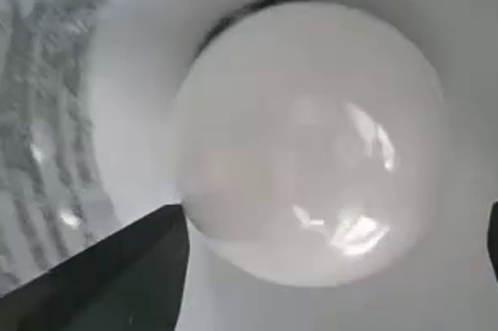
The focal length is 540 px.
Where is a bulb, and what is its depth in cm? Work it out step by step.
Pixel: (312, 162)
Opposite edges: (310, 2), (310, 286)
Apparent size = 286 - 2 = 284 px
Real size ≈ 6.7 cm
Distance from the camera = focal length · real size / apparent size = 540 · 6.7 / 284 = 12.7 cm
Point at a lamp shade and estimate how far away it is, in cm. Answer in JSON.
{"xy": [50, 165], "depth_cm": 11.8}
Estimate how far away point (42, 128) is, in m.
0.116
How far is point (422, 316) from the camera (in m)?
0.134
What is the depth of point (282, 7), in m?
0.127
